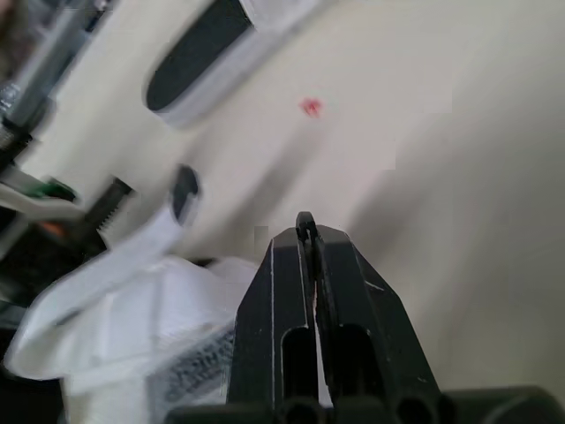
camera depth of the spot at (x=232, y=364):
6.1 centimetres
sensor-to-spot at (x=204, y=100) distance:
27.0 centimetres
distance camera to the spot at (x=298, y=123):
21.4 centimetres
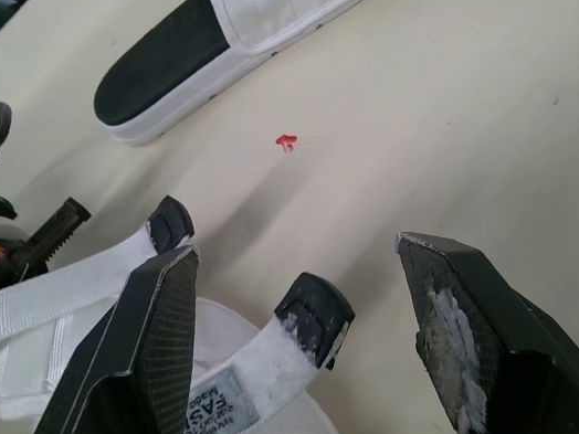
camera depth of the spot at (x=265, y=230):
22.0 centimetres
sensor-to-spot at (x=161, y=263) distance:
8.5 centimetres
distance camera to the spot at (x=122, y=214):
27.9 centimetres
